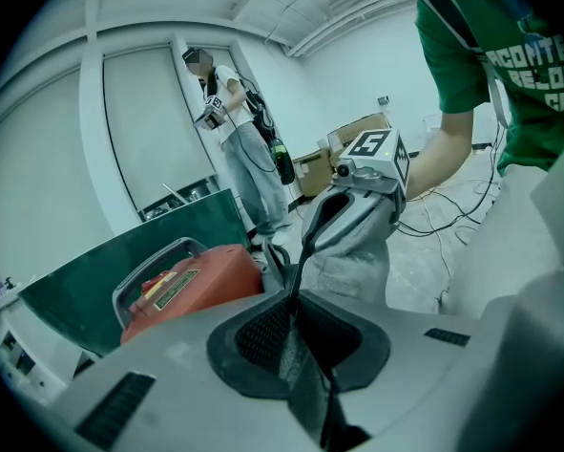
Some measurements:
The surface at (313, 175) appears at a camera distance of 1.53 m.
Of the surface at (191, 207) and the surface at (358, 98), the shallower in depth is the surface at (191, 207).
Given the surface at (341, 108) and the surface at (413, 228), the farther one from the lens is the surface at (341, 108).
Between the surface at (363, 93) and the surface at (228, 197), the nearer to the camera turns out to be the surface at (228, 197).
